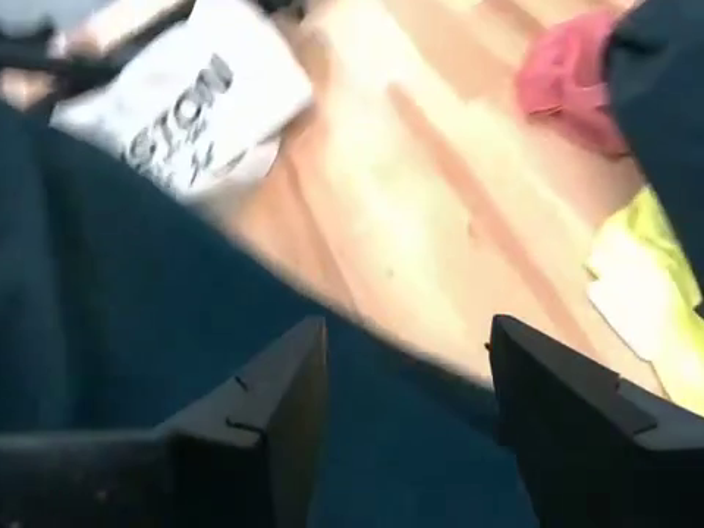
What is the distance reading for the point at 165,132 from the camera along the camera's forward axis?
397 millimetres

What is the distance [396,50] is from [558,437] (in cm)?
36.9

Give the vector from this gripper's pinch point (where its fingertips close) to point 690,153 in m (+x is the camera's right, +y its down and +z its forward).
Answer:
(0.137, -0.068, 0.097)

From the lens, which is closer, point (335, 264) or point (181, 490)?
point (181, 490)

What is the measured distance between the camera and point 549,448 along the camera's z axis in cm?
8.0

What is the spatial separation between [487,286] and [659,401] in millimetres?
220

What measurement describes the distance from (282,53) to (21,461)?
408 mm

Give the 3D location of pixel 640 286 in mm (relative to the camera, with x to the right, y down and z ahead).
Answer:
(152, 12, 243)

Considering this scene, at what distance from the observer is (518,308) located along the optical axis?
0.892ft

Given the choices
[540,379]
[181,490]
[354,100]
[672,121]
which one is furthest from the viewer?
[354,100]

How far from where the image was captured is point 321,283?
32.3 cm

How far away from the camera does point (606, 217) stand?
275mm

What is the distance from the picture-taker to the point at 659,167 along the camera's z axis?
0.22 m

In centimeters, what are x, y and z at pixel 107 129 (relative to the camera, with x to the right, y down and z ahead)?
(-21.0, -11.6, 41.5)

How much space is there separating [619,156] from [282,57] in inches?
10.54

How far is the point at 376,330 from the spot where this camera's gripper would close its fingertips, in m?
0.18

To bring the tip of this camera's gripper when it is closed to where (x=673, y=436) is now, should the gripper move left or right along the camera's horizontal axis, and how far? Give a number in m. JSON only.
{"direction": "right", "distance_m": 0.025}

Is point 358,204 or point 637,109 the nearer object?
point 637,109

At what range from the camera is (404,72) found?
0.37 metres

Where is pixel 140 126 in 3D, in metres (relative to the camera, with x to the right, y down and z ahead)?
(-0.178, -0.116, 0.406)

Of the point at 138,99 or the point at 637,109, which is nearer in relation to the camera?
the point at 637,109

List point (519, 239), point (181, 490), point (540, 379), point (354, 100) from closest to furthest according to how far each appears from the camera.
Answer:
point (181, 490) → point (540, 379) → point (519, 239) → point (354, 100)

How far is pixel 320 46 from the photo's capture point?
417mm

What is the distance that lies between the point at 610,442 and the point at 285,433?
45mm

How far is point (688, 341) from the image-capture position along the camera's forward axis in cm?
22.3

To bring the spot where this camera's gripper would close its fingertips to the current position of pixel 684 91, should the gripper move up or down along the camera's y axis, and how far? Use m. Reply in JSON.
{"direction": "up", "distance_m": 0.095}

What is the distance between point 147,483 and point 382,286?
0.27 meters
